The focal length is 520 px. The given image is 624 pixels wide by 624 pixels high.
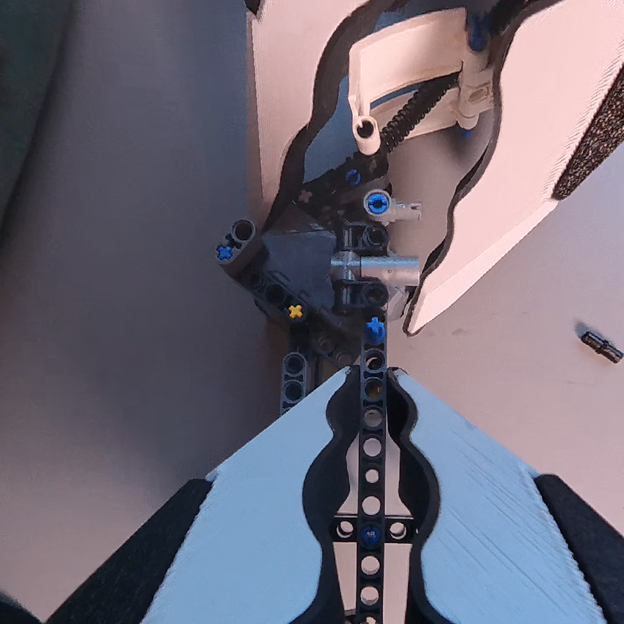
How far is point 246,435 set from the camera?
0.205 metres

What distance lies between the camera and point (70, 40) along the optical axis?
0.801 feet

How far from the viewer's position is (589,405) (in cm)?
18.4

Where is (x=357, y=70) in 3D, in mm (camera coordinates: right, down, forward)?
(15, -64, 165)

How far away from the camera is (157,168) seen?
0.230 m

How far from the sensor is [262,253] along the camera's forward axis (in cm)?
16.5

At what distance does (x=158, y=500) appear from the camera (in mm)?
206

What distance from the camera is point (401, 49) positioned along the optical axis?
16.7cm

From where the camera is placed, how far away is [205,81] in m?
0.232

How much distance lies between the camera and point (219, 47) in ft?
0.767

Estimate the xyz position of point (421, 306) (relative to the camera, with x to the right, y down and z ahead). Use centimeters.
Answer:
(3.7, 0.1, 16.7)
